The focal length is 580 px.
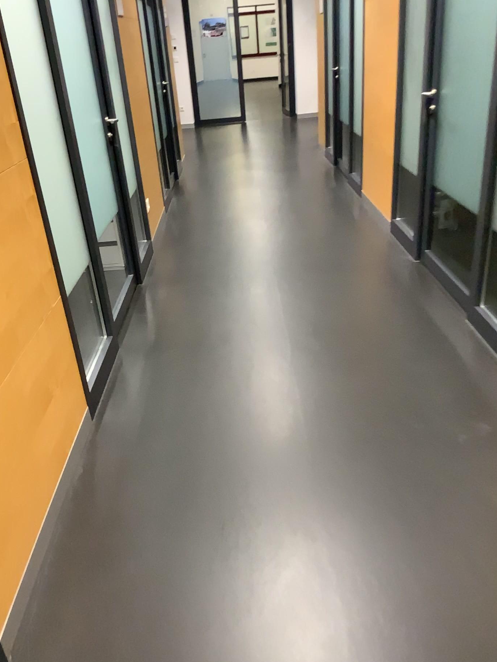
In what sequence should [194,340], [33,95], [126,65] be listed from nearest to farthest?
[33,95] → [194,340] → [126,65]

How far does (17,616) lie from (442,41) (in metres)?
3.31

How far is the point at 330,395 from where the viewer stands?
2456 mm

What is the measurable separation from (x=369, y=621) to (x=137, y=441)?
3.66ft

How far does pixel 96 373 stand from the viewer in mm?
2639

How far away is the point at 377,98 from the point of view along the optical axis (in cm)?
418

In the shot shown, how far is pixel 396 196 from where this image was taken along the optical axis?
4.20 m

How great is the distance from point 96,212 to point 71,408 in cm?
150

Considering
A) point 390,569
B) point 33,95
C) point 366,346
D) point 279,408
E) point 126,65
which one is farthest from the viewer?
point 126,65

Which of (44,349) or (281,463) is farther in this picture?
(281,463)

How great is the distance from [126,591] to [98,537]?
244 millimetres

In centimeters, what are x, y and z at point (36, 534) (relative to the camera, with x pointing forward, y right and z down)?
(175, -64, 62)

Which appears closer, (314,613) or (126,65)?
(314,613)

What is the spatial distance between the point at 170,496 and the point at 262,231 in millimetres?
2957

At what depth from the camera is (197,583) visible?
165cm

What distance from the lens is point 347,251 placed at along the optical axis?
406cm

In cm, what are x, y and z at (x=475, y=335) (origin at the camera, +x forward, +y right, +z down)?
(278, 109, 2)

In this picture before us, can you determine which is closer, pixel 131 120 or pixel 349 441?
pixel 349 441

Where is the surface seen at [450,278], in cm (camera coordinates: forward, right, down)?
(339, 118, -31)

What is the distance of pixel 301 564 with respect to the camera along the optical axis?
1.68 meters

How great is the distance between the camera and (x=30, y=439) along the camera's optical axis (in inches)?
68.5

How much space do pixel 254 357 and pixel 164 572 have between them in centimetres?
127

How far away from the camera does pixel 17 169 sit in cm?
174
